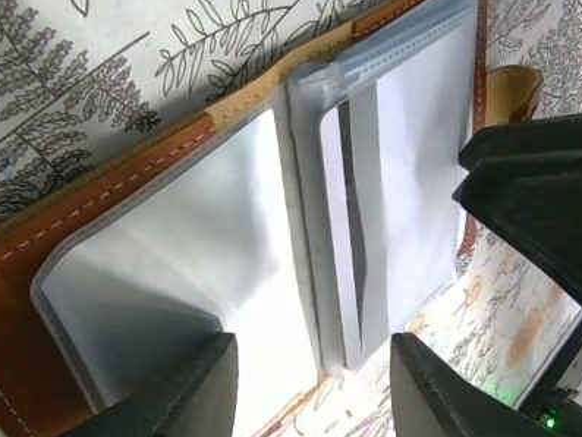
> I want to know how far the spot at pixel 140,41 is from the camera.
111 mm.
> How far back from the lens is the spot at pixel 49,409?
117 mm.
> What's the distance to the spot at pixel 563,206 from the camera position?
151 mm.
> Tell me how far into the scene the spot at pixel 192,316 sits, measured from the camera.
136 mm.
